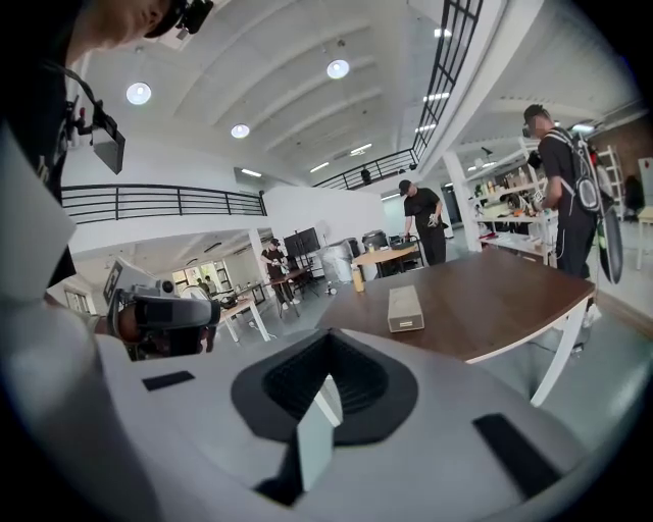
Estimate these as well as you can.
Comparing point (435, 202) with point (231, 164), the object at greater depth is point (231, 164).
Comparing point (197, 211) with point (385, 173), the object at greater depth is point (385, 173).
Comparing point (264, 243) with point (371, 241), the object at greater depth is point (264, 243).
